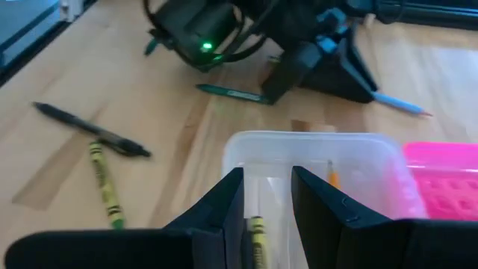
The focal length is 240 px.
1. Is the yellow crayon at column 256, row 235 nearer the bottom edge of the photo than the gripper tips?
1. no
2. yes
2.
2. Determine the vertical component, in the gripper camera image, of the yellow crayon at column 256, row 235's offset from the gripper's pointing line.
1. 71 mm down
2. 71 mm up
1.
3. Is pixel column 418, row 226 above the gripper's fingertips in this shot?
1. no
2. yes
1.
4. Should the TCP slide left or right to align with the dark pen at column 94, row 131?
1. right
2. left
2.
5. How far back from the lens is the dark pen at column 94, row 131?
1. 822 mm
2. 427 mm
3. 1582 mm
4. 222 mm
4.
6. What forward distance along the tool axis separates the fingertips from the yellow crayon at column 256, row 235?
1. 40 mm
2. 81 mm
1.
